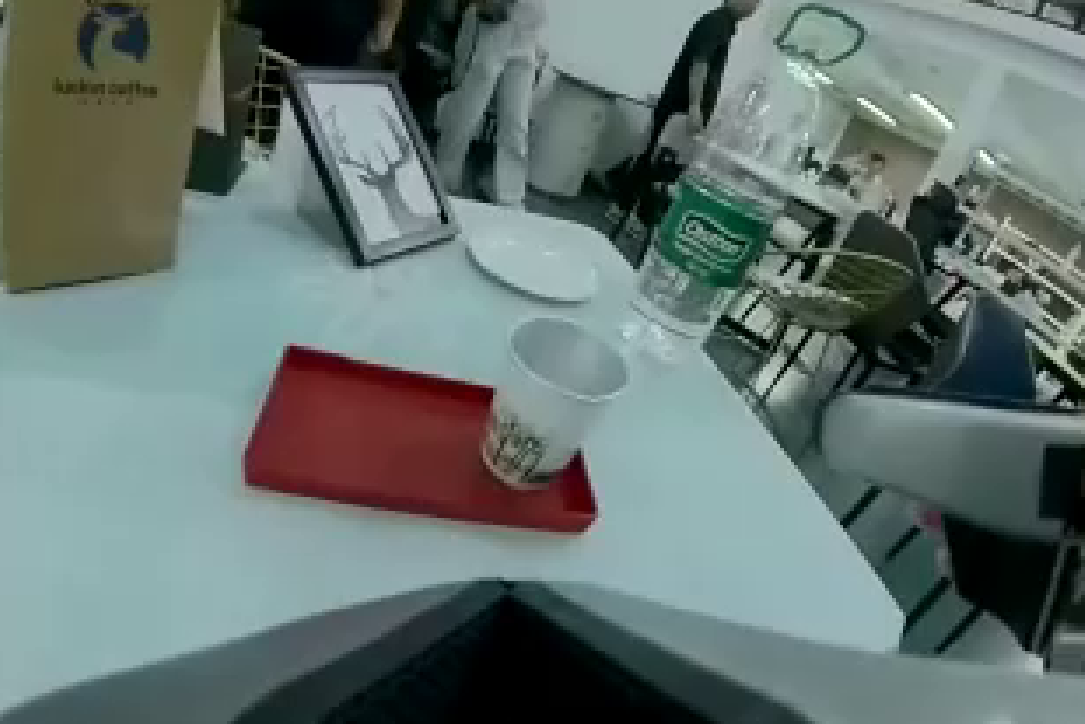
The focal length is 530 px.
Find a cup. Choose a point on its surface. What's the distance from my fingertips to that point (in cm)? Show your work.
Where the fingertips would meet: at (533, 563), depth ≈ 11.0 cm
Cup: at (554, 400), depth ≈ 26.2 cm
Forward = object depth - fingertip depth = 26.2 - 11.0 = 15.2 cm
Right of the fingertips ≈ 2.1 cm
Down from the fingertips ≈ -1.3 cm
Distance = √(forward² + right² + down²) = √(15.2² + 2.1² + (-1.3)²) = 15.4 cm
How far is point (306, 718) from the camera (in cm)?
5.5
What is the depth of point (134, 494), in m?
0.221
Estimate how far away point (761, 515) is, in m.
0.348
